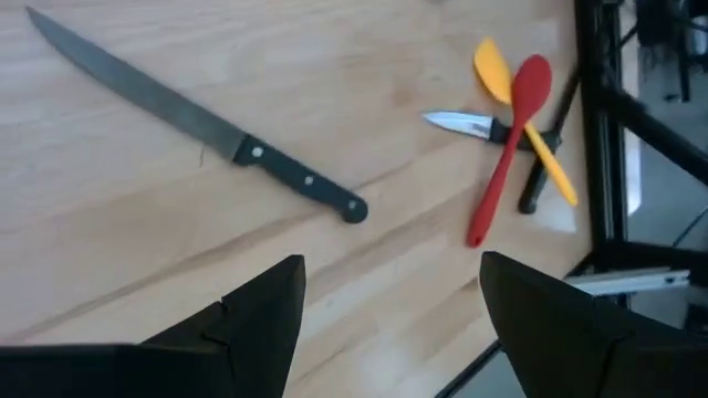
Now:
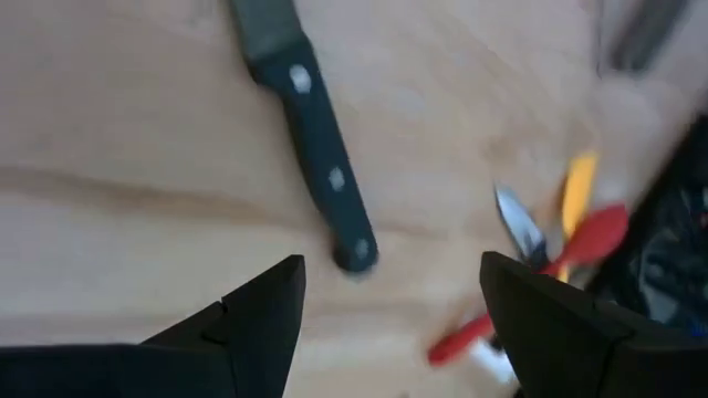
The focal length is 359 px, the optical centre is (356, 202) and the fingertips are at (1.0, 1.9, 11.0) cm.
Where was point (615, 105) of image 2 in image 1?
out of view
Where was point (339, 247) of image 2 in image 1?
[344, 211]
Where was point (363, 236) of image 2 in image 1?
[349, 199]
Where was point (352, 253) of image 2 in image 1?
[349, 211]
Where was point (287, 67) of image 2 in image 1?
[250, 151]
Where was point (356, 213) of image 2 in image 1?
[335, 190]
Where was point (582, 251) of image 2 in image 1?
[526, 104]
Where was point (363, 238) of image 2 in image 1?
[350, 199]
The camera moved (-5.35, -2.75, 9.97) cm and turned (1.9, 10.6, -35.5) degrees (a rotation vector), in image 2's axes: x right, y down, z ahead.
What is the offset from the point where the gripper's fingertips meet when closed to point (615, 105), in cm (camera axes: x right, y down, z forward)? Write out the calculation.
In image 1: out of view, so can't triangulate
Estimated depth ≈ 25.3 cm
Right of the camera ≈ 18.5 cm
Down from the camera ≈ -7.0 cm
Offset = (right, down, depth) − fingertips = (18.5, -7.0, 25.3) − (1.0, 1.9, 11.0) = (17.5, -8.9, 14.3) cm
Would the fingertips close on that exact spot? no
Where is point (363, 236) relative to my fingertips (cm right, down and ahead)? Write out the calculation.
In image 1: (349, 199)
Lens distortion: small
Without the rotation = (349, 199) rotated by (-1.9, -10.6, 35.5) degrees = (285, 186)
Shift in x = 285 − 363 = -78 px
Pixels from centre = 285 − 356 = -71 px
Depth = (focal length × move right − pixels from centre × move ahead) / shift = (359 × (-5.35) − (-71) × 9.97) / (-78) = (-1920.65 − (-707.87)) / (-78) = -1212.78 / (-78) = 15.5 cm
Right of the camera = (x − centre x) × depth / focal length = (363 − 356) × 15.5 / 359 = 0.3 cm
Down from the camera = (y − centre y) × depth / focal length = (236 − 202) × 15.5 / 359 = 1.5 cm
Offset = (right, down, depth) − fingertips = (0.3, 1.5, 15.5) − (1.0, 1.9, 11.0) = (-0.7, -0.4, 4.5) cm
Would the fingertips close on that exact spot? no
